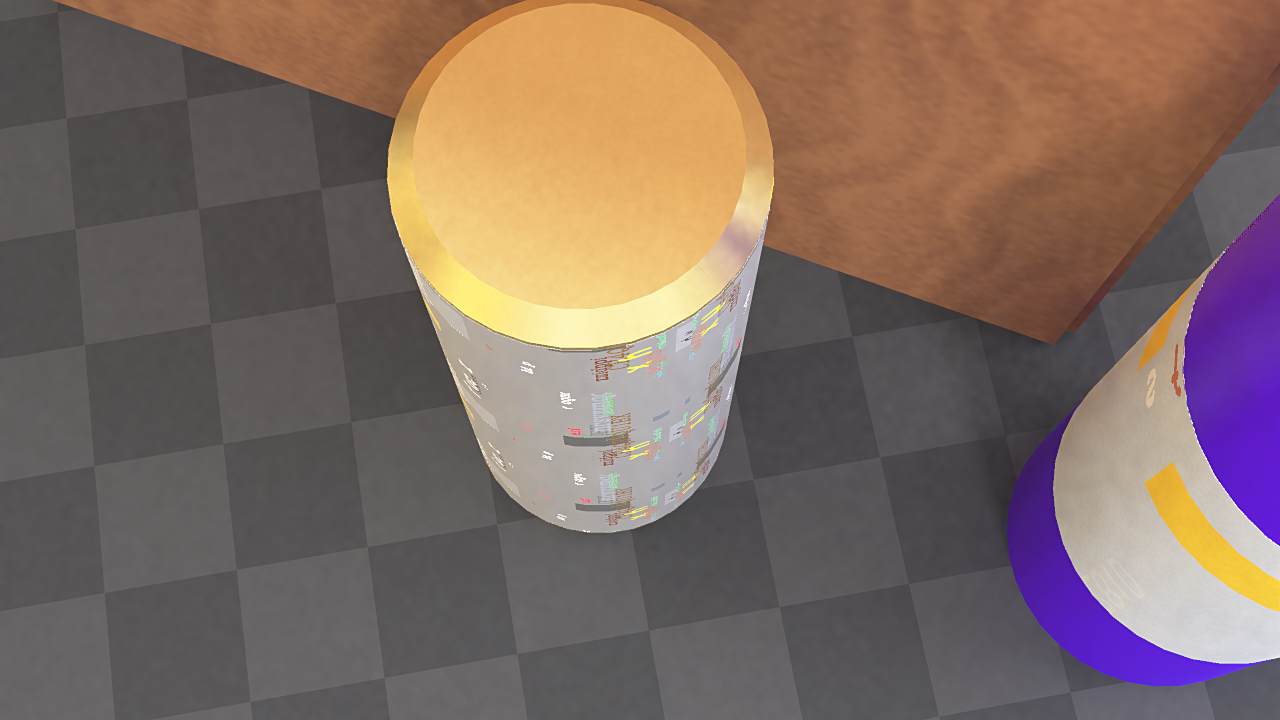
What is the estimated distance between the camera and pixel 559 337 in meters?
0.213

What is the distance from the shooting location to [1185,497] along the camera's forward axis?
0.776 ft

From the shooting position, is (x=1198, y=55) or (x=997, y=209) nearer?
(x=1198, y=55)

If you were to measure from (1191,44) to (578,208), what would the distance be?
3.60 inches

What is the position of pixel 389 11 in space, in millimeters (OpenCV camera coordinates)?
(-49, -68, 316)

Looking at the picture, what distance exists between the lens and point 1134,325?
13.86 inches

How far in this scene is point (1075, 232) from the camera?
298 millimetres

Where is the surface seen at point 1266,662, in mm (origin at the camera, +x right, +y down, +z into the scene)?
(128, 62, 331)

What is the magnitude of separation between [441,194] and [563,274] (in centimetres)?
2.0

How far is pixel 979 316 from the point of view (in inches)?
13.82

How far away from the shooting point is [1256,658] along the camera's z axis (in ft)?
0.932

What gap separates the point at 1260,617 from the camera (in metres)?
0.250

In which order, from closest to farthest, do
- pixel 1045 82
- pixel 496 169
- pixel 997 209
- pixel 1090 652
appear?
pixel 496 169 < pixel 1045 82 < pixel 997 209 < pixel 1090 652

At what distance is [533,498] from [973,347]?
0.339 feet

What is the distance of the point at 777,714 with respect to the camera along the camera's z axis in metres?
0.328

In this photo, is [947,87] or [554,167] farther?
[947,87]

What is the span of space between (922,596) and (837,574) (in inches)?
0.71
